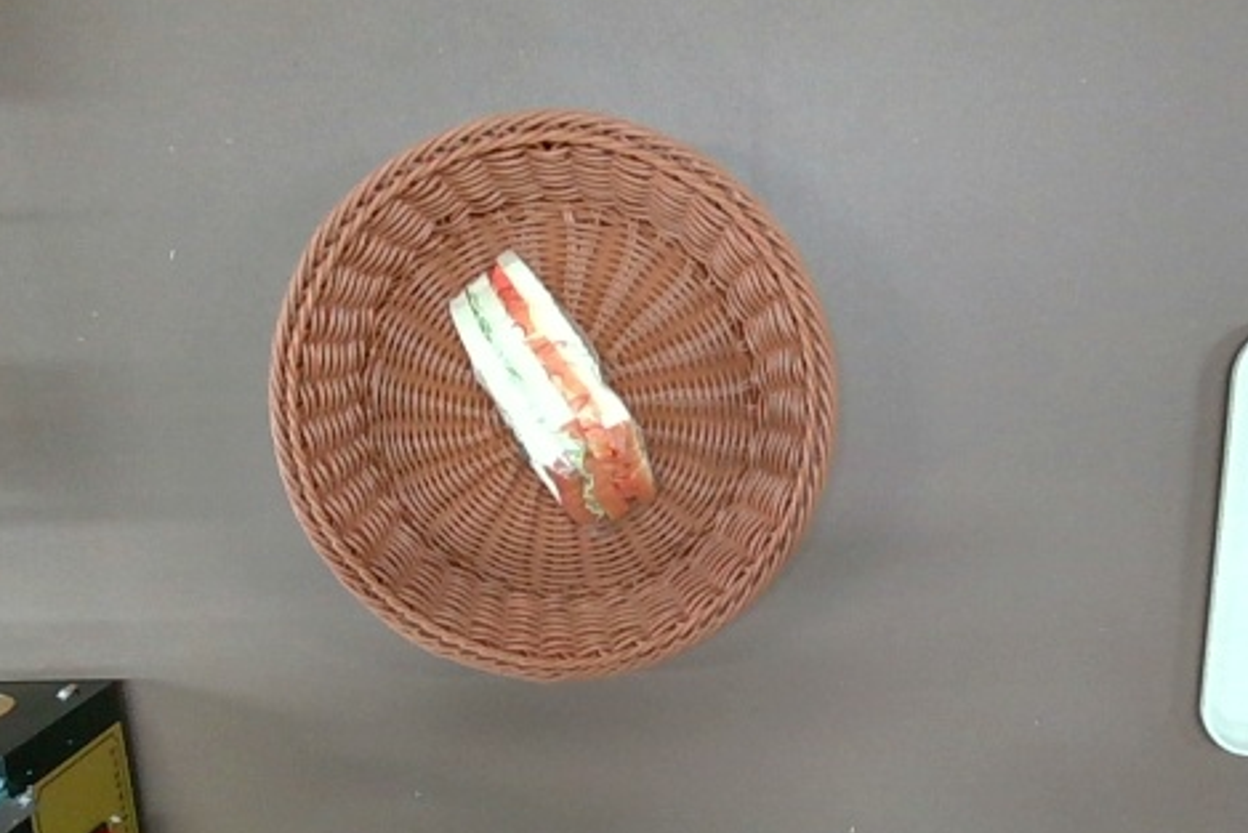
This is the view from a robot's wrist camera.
Q1. Panning which way, right or left, would bring the wicker basket at <365, 554> through the centre of the view before it exits?
1) left 2) right
A1. 1

Q2. Suppose the sandwich and the wicker basket at <365, 554> traded containers that were each made to measure. Which would end up not fitting, the sandwich or the wicker basket at <365, 554>?
1) the wicker basket 2) the sandwich
A2. 1

